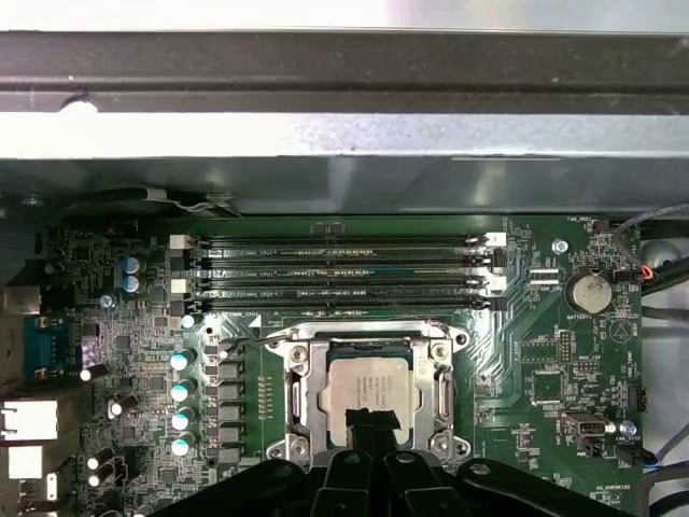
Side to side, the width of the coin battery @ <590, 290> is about 0.023 m.
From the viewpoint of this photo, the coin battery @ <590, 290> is 0.213 m away.
